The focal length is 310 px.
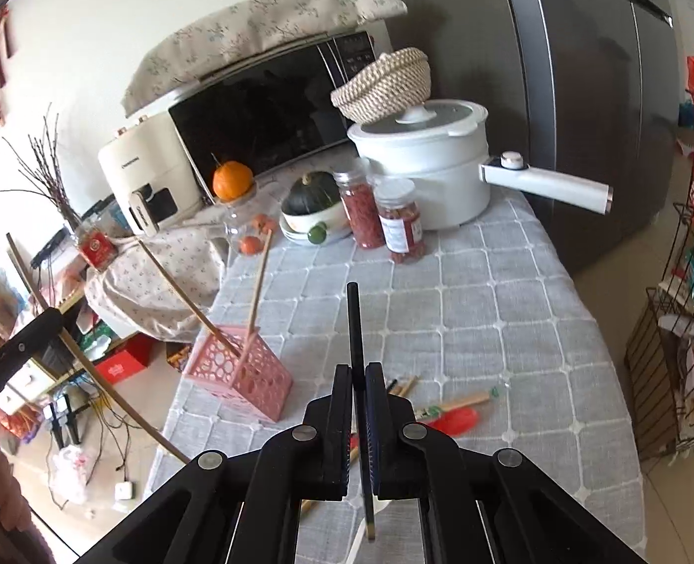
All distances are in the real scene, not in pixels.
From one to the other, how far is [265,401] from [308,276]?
243 millimetres

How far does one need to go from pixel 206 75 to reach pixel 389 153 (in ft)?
1.343

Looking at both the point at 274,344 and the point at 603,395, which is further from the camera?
the point at 274,344

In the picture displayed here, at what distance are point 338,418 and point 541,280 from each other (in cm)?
37.7

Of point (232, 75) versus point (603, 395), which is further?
point (232, 75)

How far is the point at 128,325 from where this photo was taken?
2.319ft

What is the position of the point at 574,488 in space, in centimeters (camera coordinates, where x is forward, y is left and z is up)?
(16.7, -20.0, -18.2)

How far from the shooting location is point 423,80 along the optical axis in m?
0.385

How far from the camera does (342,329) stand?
15.99 inches

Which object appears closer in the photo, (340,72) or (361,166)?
(361,166)

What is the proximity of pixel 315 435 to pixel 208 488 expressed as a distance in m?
0.033

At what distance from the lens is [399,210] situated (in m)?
0.405

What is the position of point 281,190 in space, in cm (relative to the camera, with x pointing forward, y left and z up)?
(65.2, 14.7, 20.3)

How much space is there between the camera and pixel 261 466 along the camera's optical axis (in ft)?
0.204

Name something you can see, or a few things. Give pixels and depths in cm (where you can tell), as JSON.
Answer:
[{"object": "white pot", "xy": [428, 179], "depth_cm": 41.4}, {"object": "pink perforated basket", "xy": [239, 378], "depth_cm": 28.2}, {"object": "orange", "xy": [233, 181], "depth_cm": 51.6}, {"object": "black chopstick", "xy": [354, 328]}, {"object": "green squash", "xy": [313, 204], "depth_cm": 52.7}, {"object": "red spoon", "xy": [450, 421], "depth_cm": 26.4}]

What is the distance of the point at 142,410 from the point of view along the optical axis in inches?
31.60

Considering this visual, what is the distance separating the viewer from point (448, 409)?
276 mm

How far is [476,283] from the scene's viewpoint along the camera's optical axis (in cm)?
38.8
